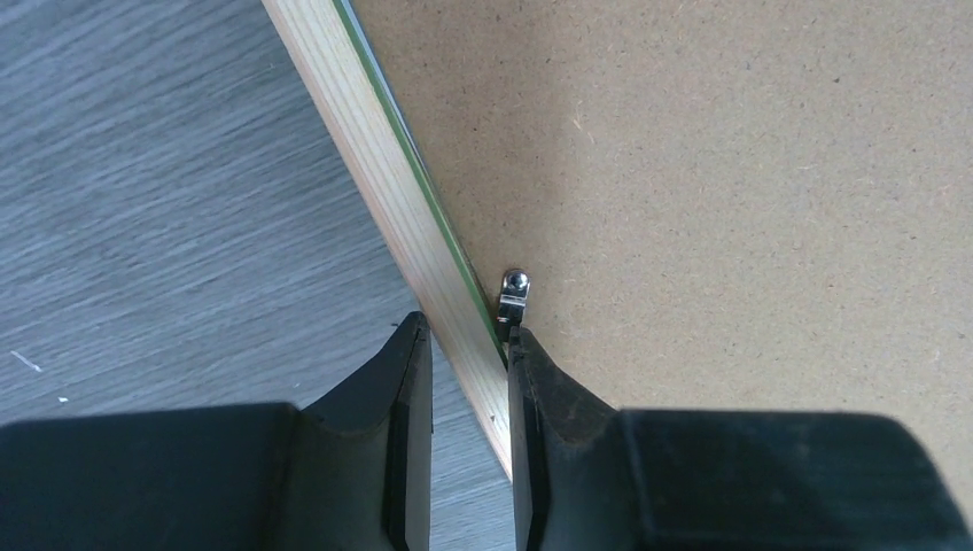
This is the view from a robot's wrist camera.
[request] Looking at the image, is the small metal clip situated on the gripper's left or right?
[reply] Right.
